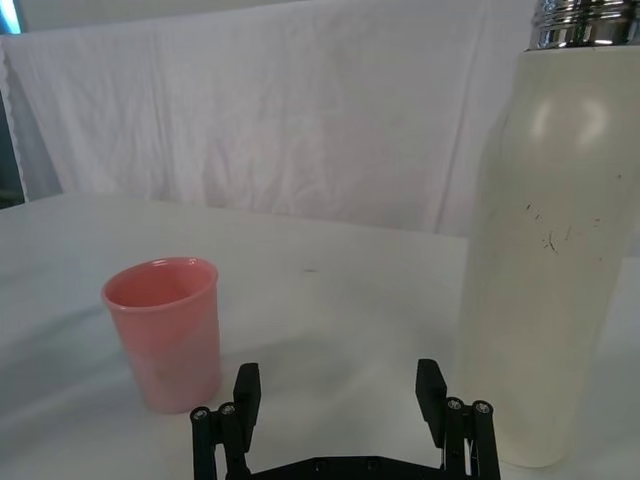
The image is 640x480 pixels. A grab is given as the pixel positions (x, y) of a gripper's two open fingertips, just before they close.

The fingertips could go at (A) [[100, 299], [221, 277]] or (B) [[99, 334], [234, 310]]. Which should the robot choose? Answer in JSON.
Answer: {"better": "B", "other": "slips"}

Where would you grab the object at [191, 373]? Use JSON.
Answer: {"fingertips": [[93, 340], [238, 303]]}

